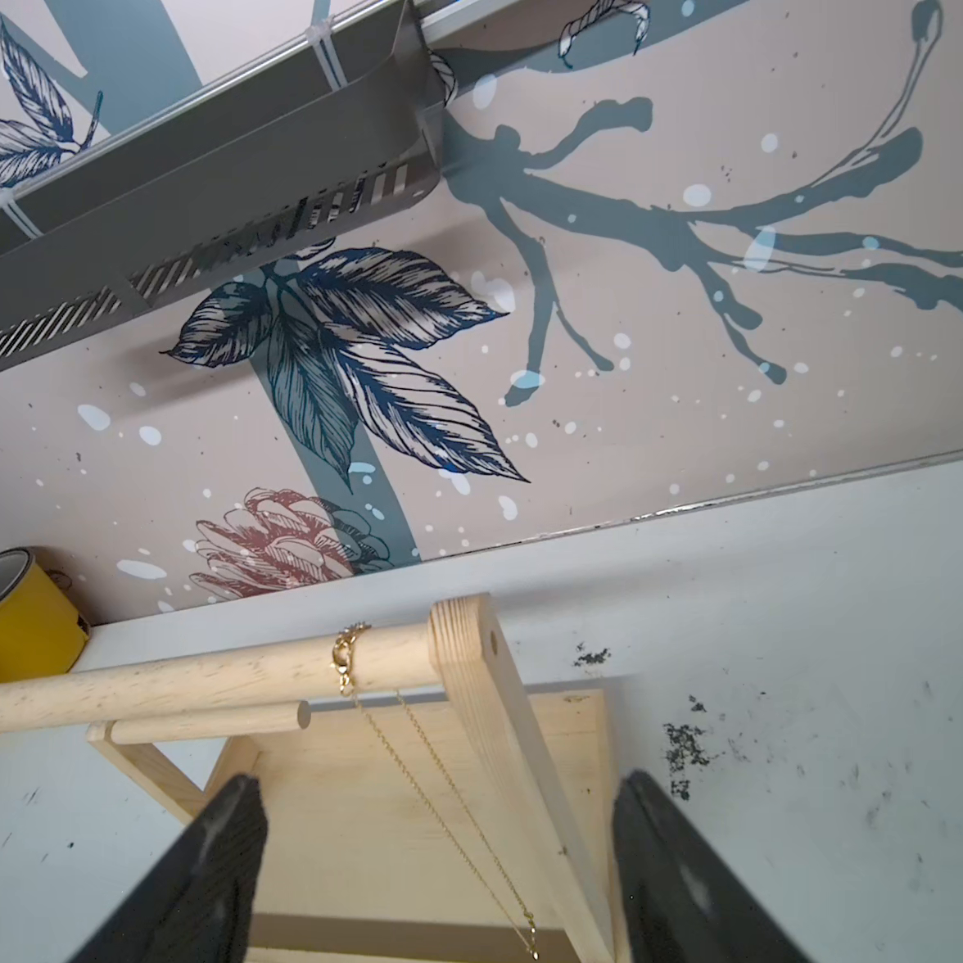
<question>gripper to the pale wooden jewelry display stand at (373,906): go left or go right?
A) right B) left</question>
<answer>B</answer>
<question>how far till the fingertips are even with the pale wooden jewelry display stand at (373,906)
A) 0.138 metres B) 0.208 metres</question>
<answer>A</answer>
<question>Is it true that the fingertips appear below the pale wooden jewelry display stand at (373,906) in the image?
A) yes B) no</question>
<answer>B</answer>
